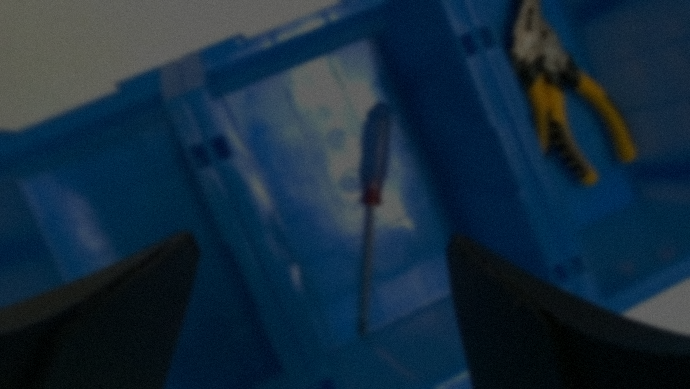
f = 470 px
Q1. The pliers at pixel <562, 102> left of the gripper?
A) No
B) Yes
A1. A

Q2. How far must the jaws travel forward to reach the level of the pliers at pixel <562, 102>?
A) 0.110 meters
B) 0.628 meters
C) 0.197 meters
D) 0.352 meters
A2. C

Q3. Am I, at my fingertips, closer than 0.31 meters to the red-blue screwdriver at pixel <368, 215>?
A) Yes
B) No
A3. A

